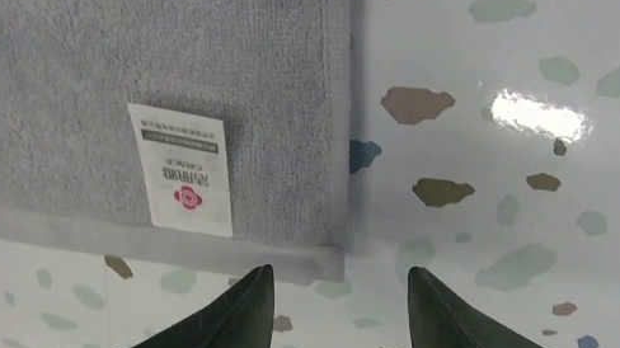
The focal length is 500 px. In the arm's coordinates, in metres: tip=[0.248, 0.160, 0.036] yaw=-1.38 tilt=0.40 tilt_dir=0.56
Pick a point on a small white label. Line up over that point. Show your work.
Small white label: at (183, 147)
Going straight down, the gripper lands at: (353, 230)
Error right in the picture: about -0.058 m
Error up in the picture: about 0.027 m
Picture right, in the arm's axes = (cos(yaw), sin(yaw)) = (cos(-1.38), sin(-1.38)) = (0.190, -0.982)
Picture up, in the arm's axes = (-sin(yaw), cos(yaw)) = (0.982, 0.190)
Move = error right * picture right + error up * picture up = -0.058 * (0.190, -0.982) + 0.027 * (0.982, 0.190) = (0.015, 0.062) m
New position = tip + move = (0.248, 0.160) + (0.015, 0.062) = (0.263, 0.222) m
Distance to move = sqrt(0.015^2 + 0.062^2) = 0.064 m
Lined up to begin with (within 0.02 m)? 0.064 >= 0.02, so no
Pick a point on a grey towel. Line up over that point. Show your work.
Grey towel: at (70, 14)
Going straight down, the gripper lands at: (353, 230)
Error right in the picture: about -0.086 m
Error up in the picture: about 0.070 m
Picture right, in the arm's axes = (cos(yaw), sin(yaw)) = (cos(-1.38), sin(-1.38)) = (0.190, -0.982)
Picture up, in the arm's axes = (-sin(yaw), cos(yaw)) = (0.982, 0.190)
Move = error right * picture right + error up * picture up = -0.086 * (0.190, -0.982) + 0.070 * (0.982, 0.190) = (0.052, 0.098) m
New position = tip + move = (0.248, 0.160) + (0.052, 0.098) = (0.300, 0.258) m
Distance to move = sqrt(0.052^2 + 0.098^2) = 0.111 m
Lined up to begin with (within 0.02 m)? 0.111 >= 0.02, so no
